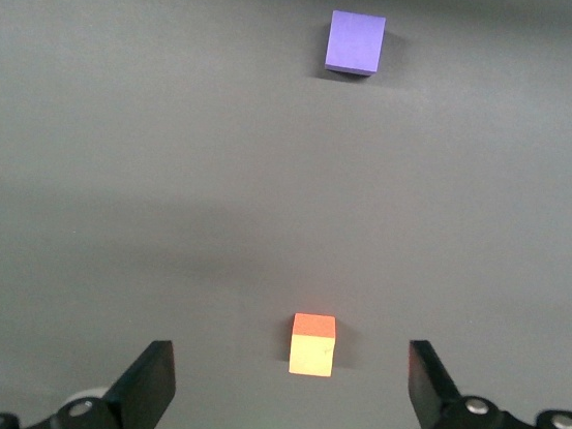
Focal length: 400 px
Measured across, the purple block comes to 6.0 cm.
